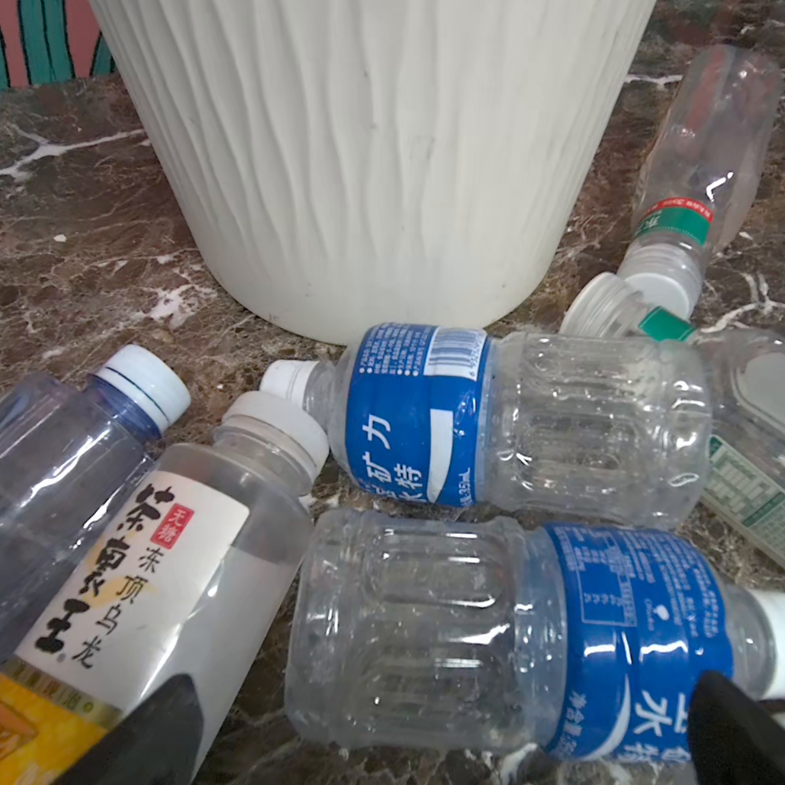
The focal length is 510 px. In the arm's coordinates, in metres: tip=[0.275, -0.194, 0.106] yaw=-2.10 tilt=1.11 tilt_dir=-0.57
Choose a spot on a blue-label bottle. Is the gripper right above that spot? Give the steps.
Blue-label bottle: at (513, 637)
Where the gripper would land: (419, 737)
Error right in the picture ~ 0.023 m
Error up in the picture ~ 0.019 m
Picture right, in the arm's axes = (cos(yaw), sin(yaw)) = (cos(-2.10), sin(-2.10)) = (-0.505, -0.863)
Picture up, in the arm's axes = (-sin(yaw), cos(yaw)) = (0.863, -0.505)
Move = error right * picture right + error up * picture up = 0.023 * (-0.505, -0.863) + 0.019 * (0.863, -0.505) = (0.005, -0.029) m
Goal = tip + move = (0.275, -0.194) + (0.005, -0.029) = (0.280, -0.223) m
Length of the move = sqrt(0.005**2 + (-0.029)**2) = 0.029 m
Lined up (within 0.02 m)? 0.029 >= 0.02, so no
